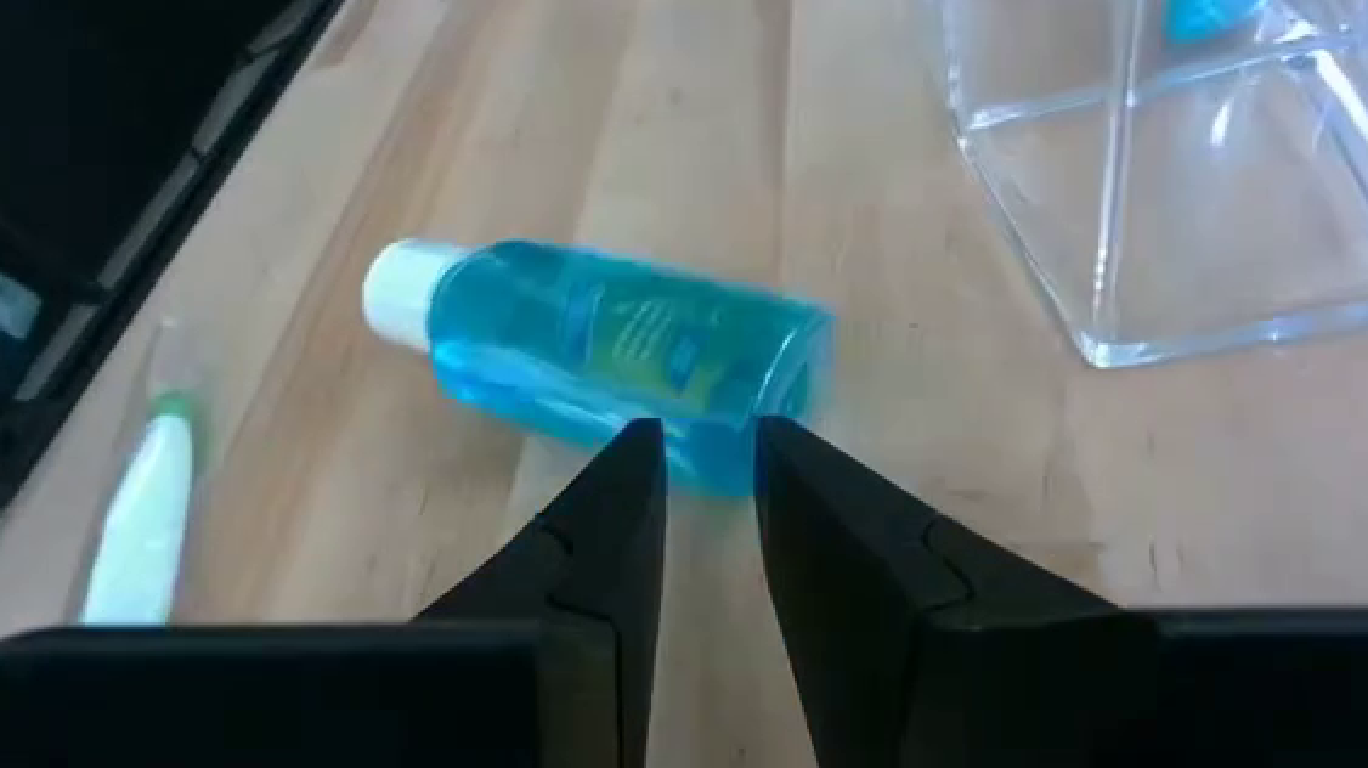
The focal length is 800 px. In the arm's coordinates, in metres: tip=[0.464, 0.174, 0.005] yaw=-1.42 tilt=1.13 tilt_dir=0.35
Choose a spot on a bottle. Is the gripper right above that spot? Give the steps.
Bottle: pixel (584, 341)
Going straight down, the gripper lands at: (725, 463)
Offset right in the picture ≈ -0.018 m
Offset up in the picture ≈ 0.021 m
Picture right, in the arm's axes = (cos(yaw), sin(yaw)) = (cos(-1.42), sin(-1.42)) = (0.150, -0.989)
Picture up, in the arm's axes = (-sin(yaw), cos(yaw)) = (0.989, 0.150)
Move = offset right × picture right + offset up × picture up = -0.018 × (0.150, -0.989) + 0.021 × (0.989, 0.150) = (0.018, 0.021) m
Goal = tip + move = (0.464, 0.174) + (0.018, 0.021) = (0.482, 0.195) m
Distance to move = √(0.018² + 0.021²) = 0.028 m
Lined up (within 0.02 m)? 0.028 ≥ 0.02, so no
